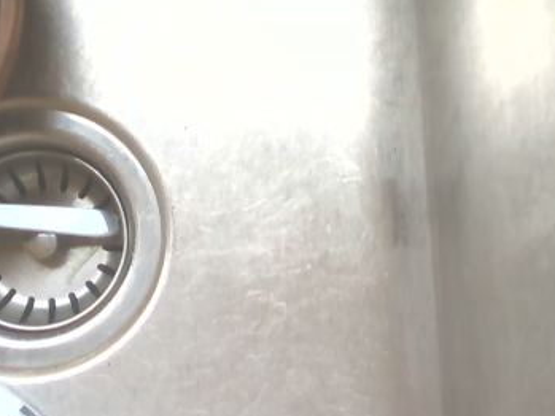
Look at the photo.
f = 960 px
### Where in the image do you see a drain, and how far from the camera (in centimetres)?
x=35, y=240, 40.6 centimetres

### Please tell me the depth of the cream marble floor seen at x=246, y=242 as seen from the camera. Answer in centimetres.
Cream marble floor not visible

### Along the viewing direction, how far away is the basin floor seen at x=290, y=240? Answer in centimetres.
40.6

